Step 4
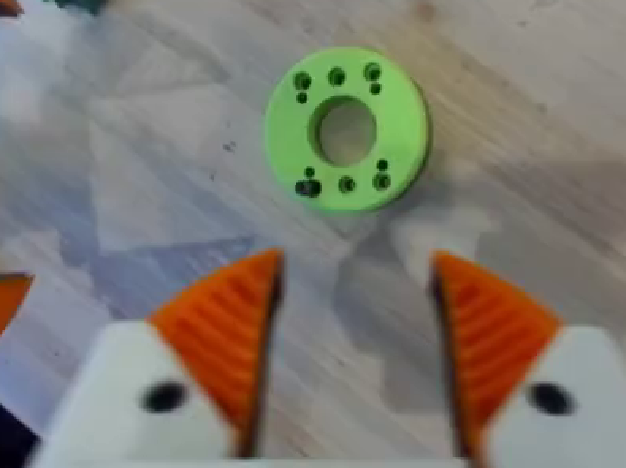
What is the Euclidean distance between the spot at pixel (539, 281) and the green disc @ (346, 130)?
13.5 cm
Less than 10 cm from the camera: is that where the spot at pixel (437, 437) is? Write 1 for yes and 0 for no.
0
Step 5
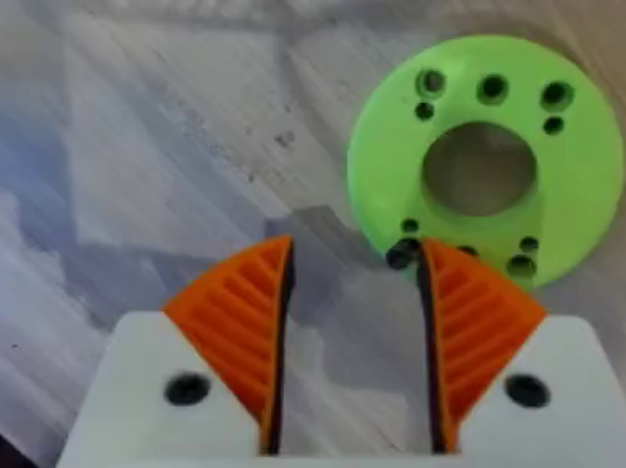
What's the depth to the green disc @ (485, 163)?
20.4 cm
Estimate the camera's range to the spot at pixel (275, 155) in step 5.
22.6 cm
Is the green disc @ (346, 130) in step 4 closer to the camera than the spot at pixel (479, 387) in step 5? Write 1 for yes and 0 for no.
0
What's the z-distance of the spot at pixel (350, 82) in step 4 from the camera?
30.8 cm
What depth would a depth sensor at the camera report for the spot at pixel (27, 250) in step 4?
39.1 cm
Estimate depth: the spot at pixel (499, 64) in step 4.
30.6 cm
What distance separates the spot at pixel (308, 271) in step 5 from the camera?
23.8 cm
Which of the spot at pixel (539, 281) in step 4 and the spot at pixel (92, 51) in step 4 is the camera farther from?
the spot at pixel (92, 51) in step 4
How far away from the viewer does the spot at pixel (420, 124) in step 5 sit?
18.8 cm
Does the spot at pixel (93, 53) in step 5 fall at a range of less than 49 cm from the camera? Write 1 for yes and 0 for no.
1
